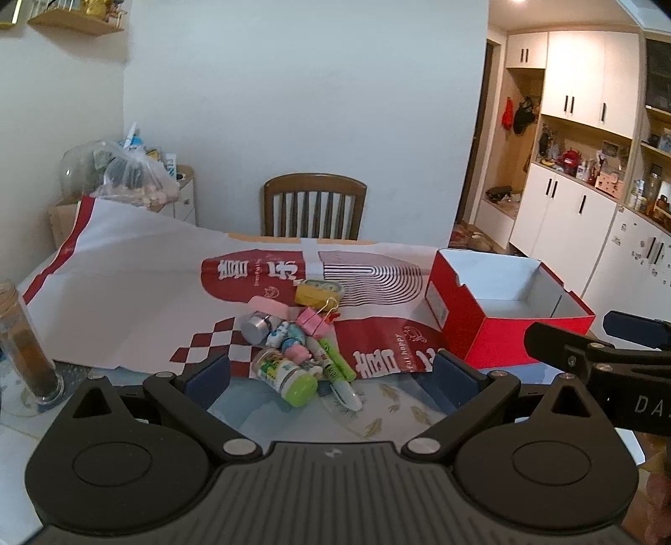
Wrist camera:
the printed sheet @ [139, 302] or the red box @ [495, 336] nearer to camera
the red box
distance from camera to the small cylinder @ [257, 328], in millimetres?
437 millimetres
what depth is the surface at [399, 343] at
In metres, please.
0.491 metres
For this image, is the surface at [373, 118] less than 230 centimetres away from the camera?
yes
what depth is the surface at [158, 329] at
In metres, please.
0.455 metres
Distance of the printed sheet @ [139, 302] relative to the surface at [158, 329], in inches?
3.8 inches
